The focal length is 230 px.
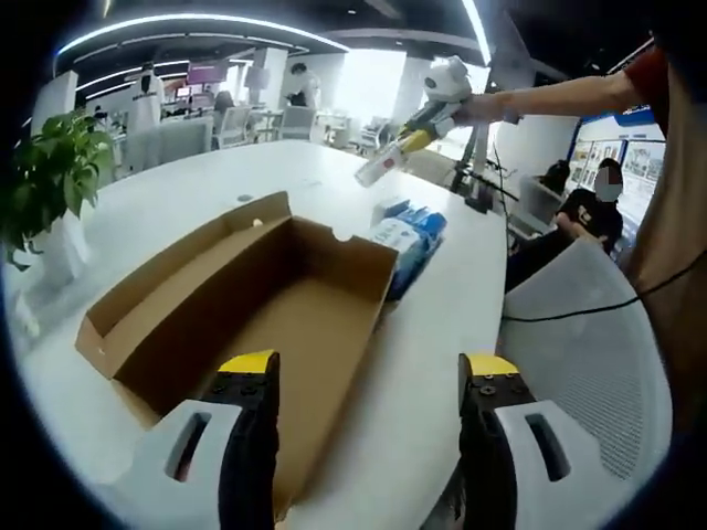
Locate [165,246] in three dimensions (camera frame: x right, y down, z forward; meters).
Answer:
(-0.358, -0.017, 0.311)

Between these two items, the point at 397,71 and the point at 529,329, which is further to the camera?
the point at 397,71

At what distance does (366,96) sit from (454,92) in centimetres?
496.5

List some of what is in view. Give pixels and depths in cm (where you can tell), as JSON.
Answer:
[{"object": "brown cardboard shoe box", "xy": [276, 298], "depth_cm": 28.9}, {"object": "grey chair", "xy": [586, 342]}]

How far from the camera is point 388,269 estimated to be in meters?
0.29

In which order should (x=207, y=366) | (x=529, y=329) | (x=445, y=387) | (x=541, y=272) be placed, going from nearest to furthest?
(x=207, y=366)
(x=445, y=387)
(x=529, y=329)
(x=541, y=272)

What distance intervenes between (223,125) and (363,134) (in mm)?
2704

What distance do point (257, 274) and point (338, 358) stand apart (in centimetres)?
13.6

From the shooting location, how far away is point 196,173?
59.2 centimetres

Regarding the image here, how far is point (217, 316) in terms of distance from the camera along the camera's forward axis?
0.20 meters

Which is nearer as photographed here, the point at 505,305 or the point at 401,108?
the point at 505,305

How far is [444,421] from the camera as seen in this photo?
7.75 inches

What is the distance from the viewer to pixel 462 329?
1.029 ft

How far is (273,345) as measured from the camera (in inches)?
9.25

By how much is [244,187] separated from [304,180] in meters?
0.18

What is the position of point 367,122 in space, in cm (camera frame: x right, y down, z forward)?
(8.5, -280.8, 433.5)

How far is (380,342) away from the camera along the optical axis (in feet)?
0.90

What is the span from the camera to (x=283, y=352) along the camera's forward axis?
0.757 feet
